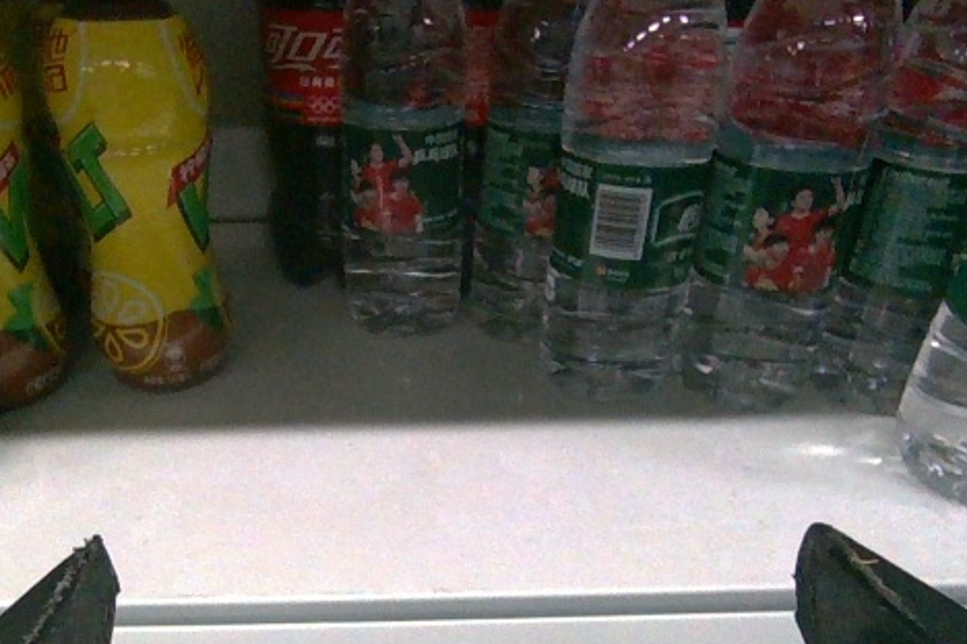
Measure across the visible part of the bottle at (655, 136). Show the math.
Actual size ≈ 6.0 cm
Edges: (566, 126), (713, 144)
Size in pixels = √((713 − 566)² + (144 − 126)²) = 148 px
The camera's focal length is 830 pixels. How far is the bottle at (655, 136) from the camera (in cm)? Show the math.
Distance from the camera = focal length × actual size ÷ size in pixels = 830 × 6.0 ÷ 148 = 33.6 cm
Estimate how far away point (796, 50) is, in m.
0.314
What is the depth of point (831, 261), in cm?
35.1
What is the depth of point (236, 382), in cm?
41.8
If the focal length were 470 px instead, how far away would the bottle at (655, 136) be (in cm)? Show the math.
Distance from the camera = focal length × actual size ÷ size in pixels = 470 × 6.0 ÷ 148 = 19.1 cm
